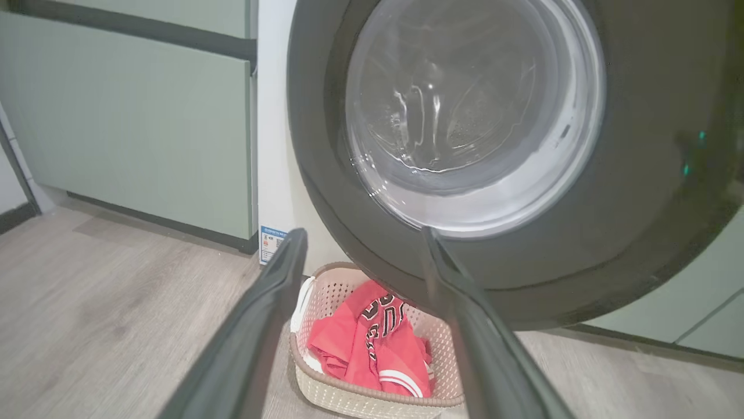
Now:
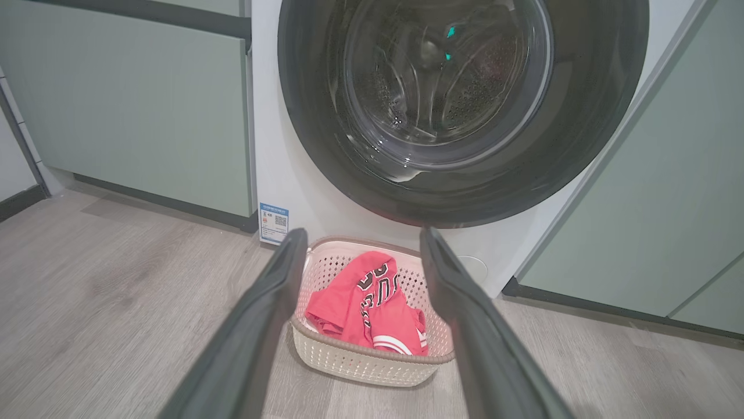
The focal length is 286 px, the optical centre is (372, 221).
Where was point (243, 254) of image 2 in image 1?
[241, 278]
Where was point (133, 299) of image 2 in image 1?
[126, 328]
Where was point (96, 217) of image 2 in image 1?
[88, 237]
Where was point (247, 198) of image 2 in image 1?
[248, 220]
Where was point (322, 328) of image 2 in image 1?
[325, 362]
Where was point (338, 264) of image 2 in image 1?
[342, 291]
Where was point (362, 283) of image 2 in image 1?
[367, 312]
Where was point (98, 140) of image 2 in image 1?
[92, 159]
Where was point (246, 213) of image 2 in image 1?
[246, 235]
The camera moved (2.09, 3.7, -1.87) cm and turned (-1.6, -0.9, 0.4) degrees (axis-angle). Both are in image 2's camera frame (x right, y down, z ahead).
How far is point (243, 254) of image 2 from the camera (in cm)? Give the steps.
Same point in image 1: (241, 278)
Lens distortion: small
Corrected for the turn = (241, 278) rotated by (1.6, 0.9, -0.4) degrees = (247, 270)
Shift in y = 270 - 254 = 16 px
Pixels from centre = 270 - 221 = 49 px
Depth = (focal length * move down - pixels from centre * move ahead) / shift = (286 * 3.7 - 49 * (-1.87)) / 16 = (1058.2 - (-91.63)) / 16 = 1149.83 / 16 = 71.9 cm
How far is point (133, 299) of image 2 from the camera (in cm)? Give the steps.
Same point in image 1: (126, 328)
Lens distortion: too large to triangulate
Depth ≈ 56.4 cm
